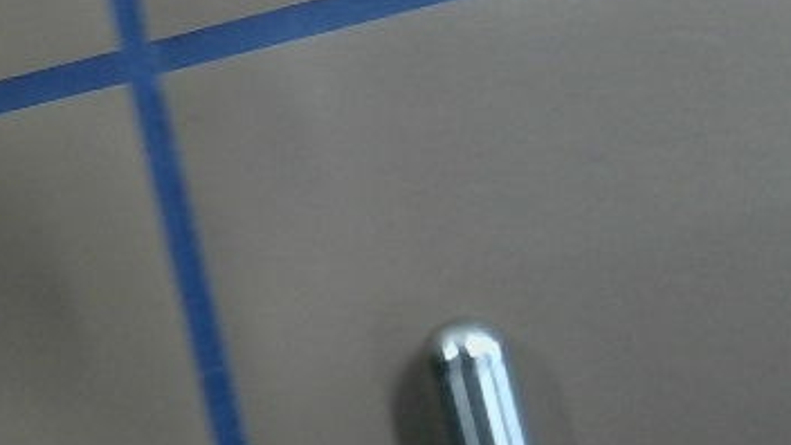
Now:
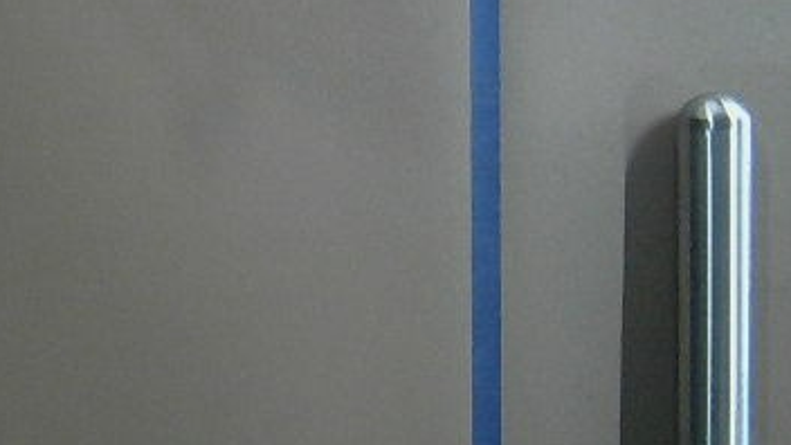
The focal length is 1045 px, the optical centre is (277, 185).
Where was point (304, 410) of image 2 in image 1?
out of view
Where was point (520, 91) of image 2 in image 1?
[246, 350]
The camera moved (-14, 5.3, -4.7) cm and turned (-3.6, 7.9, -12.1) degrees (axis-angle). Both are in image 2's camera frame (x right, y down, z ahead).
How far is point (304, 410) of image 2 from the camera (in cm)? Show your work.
Same point in image 1: out of view, so can't triangulate
Estimated depth ~ 35.5 cm
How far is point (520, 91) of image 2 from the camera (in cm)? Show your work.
Same point in image 1: (246, 350)
Lens distortion: small
Without the rotation = (246, 350) rotated by (3.6, -7.9, 12.1) degrees = (75, 260)
Disparity in x = 75 - 520 = -445 px
Pixels from centre = 75 - 277 = -202 px
Depth = (focal length * move right - pixels from centre * move ahead) / disparity = (1045 * (-14) - (-202) * (-4.7)) / (-445) = (-14630 - 949.4) / (-445) = -15579.4 / (-445) = 35.0 cm
